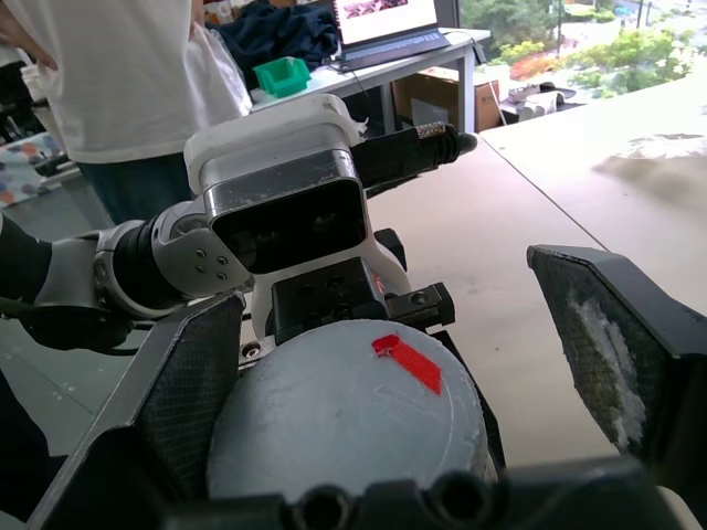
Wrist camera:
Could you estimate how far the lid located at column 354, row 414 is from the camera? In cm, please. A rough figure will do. Around 8 centimetres
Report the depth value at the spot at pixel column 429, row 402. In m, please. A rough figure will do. Around 0.07 metres
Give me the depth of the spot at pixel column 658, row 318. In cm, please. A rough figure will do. Around 6 centimetres
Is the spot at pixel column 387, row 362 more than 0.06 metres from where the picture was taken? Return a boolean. True
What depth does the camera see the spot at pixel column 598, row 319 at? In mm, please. Around 73 millimetres
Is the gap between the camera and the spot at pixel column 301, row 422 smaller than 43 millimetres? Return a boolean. False
